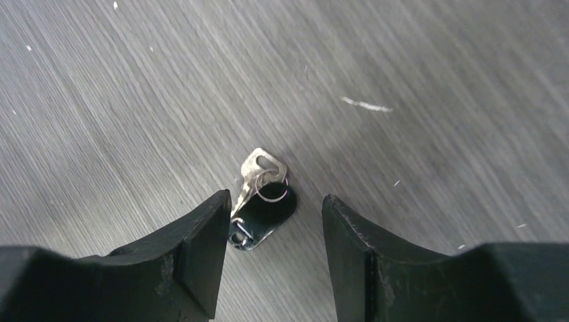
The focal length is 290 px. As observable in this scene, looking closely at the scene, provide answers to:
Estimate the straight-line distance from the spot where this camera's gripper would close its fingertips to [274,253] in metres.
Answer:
0.035

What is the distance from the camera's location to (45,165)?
0.197m

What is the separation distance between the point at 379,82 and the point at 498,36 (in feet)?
0.176

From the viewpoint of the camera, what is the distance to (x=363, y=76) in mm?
144

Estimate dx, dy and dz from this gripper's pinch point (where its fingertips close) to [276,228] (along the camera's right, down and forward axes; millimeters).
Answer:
(0, 17, 10)

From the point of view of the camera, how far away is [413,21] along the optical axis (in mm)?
136

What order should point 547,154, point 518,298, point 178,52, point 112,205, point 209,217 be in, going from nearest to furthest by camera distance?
1. point 518,298
2. point 209,217
3. point 547,154
4. point 178,52
5. point 112,205

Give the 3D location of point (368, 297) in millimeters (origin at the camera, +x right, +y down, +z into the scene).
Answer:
(22, 33, 72)

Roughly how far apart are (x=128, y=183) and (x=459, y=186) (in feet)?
0.613

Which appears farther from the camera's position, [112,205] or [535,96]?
[112,205]

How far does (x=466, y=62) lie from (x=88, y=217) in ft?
0.779

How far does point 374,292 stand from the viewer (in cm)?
6.8

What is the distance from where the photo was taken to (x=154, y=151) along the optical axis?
176 mm

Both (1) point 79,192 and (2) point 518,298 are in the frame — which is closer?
(2) point 518,298

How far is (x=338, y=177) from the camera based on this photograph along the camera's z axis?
0.151m

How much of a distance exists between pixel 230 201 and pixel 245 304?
0.213 feet

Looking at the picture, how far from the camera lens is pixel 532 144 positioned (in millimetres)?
129

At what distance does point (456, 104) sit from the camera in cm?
13.5

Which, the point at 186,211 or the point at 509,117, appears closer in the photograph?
the point at 509,117

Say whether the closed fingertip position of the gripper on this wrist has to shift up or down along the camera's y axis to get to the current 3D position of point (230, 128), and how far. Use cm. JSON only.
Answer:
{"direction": "up", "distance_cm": 3.8}

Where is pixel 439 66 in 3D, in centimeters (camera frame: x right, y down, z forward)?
(7.4, -4.6, 13.5)

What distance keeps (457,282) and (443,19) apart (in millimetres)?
134

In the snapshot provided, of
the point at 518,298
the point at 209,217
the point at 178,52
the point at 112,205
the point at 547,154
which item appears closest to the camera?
the point at 518,298

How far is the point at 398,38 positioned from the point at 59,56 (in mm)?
207

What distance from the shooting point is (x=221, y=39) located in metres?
0.160

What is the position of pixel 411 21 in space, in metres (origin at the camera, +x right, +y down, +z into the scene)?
(0.062, -0.068, 0.136)

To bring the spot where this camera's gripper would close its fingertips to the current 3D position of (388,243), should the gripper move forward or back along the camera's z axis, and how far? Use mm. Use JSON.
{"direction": "back", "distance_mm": 66}
